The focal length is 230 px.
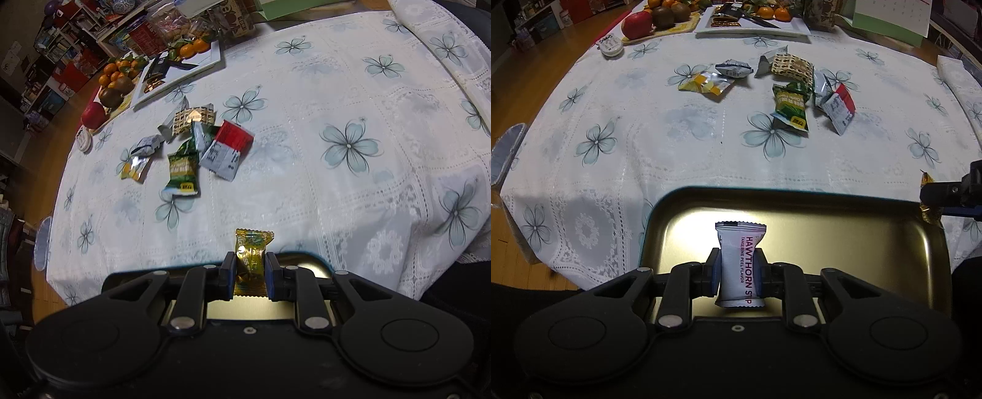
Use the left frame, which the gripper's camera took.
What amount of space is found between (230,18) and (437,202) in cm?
50.0

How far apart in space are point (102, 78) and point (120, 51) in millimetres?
2031

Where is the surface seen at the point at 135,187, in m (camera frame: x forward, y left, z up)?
(0.359, 0.199, 0.027)

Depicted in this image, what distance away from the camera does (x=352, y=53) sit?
1.013ft

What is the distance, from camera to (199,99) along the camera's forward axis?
390 mm

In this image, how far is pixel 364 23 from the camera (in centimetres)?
33.3

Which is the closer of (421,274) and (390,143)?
(421,274)

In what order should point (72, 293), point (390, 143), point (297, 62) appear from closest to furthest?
point (390, 143) < point (297, 62) < point (72, 293)

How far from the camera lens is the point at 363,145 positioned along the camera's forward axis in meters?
0.248

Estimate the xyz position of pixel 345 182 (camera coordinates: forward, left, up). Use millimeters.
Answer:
(240, -104, 22)

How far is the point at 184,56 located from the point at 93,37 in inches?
98.26

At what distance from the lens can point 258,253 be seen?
142mm

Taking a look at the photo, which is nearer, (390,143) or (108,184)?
(390,143)

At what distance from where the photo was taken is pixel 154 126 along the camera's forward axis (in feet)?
1.341

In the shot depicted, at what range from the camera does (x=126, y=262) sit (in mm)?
304

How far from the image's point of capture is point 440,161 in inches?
7.90

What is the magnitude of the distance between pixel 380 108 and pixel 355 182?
0.122 m

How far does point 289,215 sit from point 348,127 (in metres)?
0.137

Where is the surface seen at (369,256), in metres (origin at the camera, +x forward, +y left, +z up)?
(0.210, -0.122, -0.056)

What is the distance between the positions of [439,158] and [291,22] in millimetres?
448

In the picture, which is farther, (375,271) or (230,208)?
(230,208)

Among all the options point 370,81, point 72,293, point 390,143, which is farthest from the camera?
point 72,293

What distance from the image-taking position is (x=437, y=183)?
0.192 m
